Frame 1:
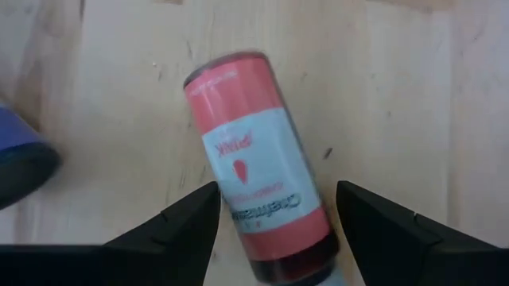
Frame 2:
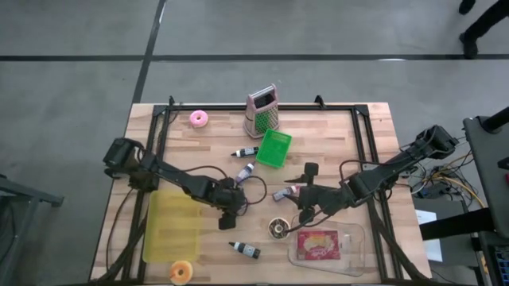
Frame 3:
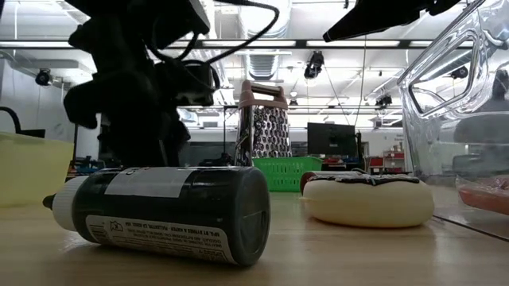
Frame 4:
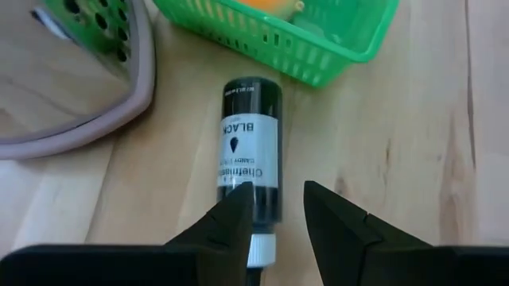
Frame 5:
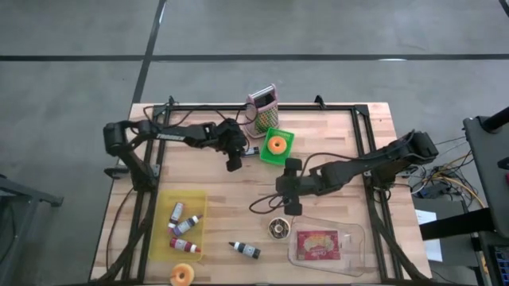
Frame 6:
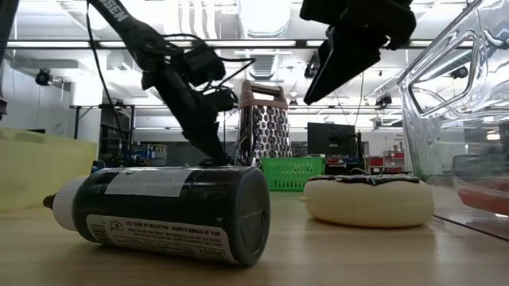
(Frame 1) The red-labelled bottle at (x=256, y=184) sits 7.9 cm from the camera.
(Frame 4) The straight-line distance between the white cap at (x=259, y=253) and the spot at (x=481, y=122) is 17.2 cm.
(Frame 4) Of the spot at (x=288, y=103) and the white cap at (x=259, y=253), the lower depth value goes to the white cap at (x=259, y=253).
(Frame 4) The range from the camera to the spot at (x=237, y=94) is 13.9 cm.
